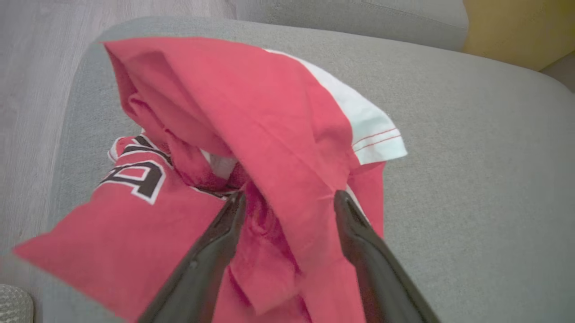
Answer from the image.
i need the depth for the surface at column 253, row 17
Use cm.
46.8 centimetres from the camera.
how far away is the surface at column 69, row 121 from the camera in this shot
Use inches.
9.6 inches.
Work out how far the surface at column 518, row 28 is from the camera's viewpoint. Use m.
I'd estimate 0.518 metres.
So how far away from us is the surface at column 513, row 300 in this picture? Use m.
Somewhere near 0.291 metres.
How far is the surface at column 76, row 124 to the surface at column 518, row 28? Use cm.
I'd say 88.6 centimetres.
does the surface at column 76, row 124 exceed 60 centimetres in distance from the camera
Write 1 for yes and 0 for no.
0
